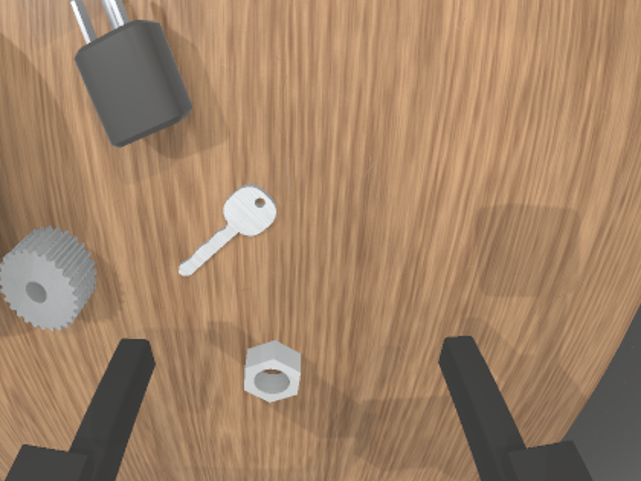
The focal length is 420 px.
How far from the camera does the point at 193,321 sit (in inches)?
7.31

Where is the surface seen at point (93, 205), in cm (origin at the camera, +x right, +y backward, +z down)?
(-9.3, -15.7, -1.6)

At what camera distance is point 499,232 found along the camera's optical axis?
0.173m

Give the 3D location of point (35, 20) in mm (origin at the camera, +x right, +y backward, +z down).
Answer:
(-106, -120, -88)

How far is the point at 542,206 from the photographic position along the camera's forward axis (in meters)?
0.168

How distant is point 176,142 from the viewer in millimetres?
149

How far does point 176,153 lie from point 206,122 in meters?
0.017

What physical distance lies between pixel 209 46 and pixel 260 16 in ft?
0.067

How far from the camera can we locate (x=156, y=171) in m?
0.153

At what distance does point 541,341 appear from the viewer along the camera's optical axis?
0.203 m

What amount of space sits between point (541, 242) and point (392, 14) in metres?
0.117

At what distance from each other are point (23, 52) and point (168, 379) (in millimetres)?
172

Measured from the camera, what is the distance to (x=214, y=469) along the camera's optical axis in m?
0.242

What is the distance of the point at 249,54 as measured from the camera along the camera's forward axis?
136mm
